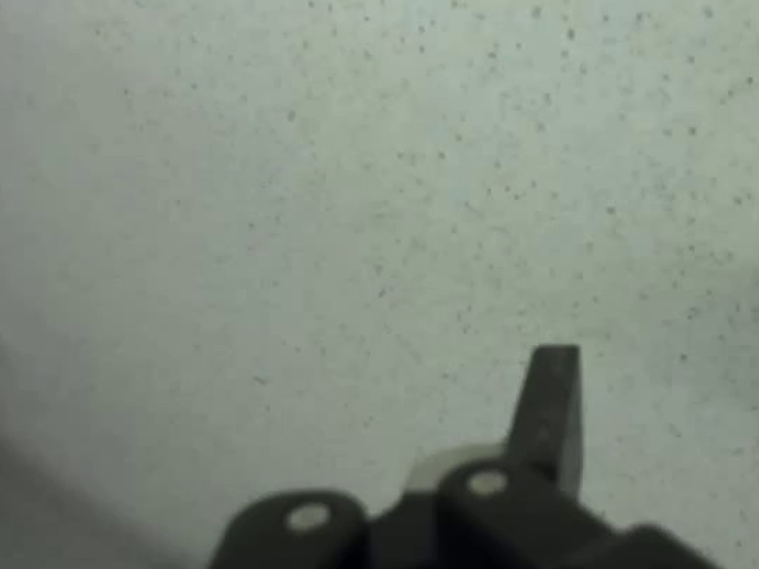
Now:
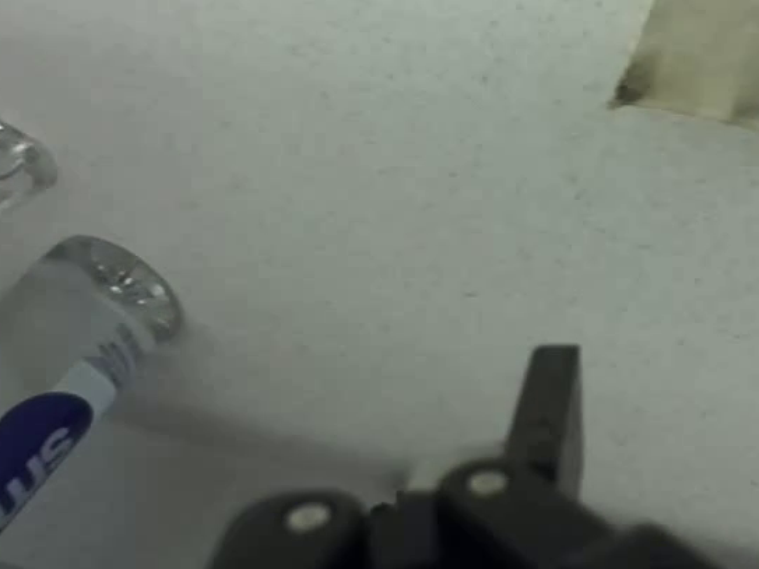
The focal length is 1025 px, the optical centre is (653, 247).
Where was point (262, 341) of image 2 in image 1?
[53, 368]
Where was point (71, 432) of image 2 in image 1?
out of view
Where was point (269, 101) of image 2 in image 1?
[73, 83]
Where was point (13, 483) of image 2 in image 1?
out of view
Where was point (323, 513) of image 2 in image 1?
on the gripper
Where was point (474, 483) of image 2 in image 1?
on the gripper
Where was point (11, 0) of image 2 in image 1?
out of view
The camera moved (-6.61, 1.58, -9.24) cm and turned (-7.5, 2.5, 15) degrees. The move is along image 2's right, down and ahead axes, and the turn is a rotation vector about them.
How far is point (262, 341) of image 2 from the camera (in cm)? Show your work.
In image 1: (53, 368)
Lens distortion: small
Corrected for the turn = (53, 368) rotated by (7.5, -2.5, -15) degrees = (38, 394)
Disparity in x = 38 - 262 = -224 px
Pixels from centre = 38 - 653 = -615 px
Depth = (focal length × move right - pixels from centre × move ahead) / disparity = (1025 × (-6.61) - (-615) × (-9.24)) / (-224) = (-6775.25 - 5682.6) / (-224) = -12457.85 / (-224) = 55.6 cm
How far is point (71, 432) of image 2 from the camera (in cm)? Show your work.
In image 1: out of view, so can't triangulate
Depth by eye ≈ 49.6 cm
